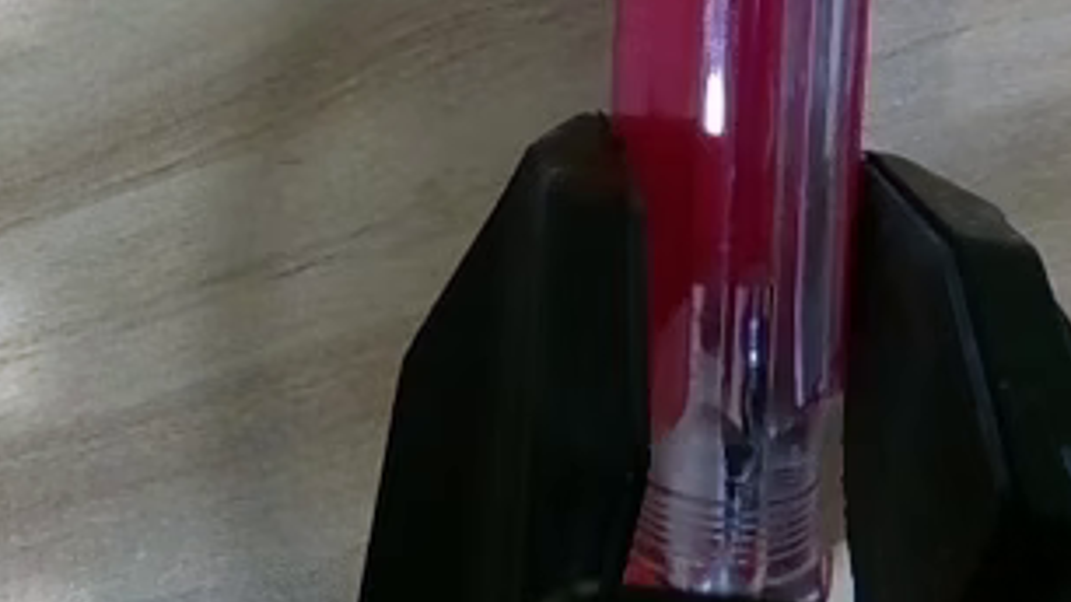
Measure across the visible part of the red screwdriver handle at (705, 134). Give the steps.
Physical size ≈ 2.0 cm
Opposite edges: (616, 130), (860, 143)
Size in the image = √((860 - 616)² + (143 - 130)²) = 244 px
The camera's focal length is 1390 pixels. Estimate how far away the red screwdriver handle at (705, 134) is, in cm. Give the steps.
Distance from the camera = focal length · physical size / size in the image = 1390 · 2.0 / 244 = 11.4 cm
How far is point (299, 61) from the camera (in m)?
0.125
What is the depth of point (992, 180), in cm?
13.3
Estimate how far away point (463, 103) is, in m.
0.127
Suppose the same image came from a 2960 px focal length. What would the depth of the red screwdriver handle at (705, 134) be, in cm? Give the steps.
Distance from the camera = focal length · physical size / size in the image = 2960 · 2.0 / 244 = 24.3 cm
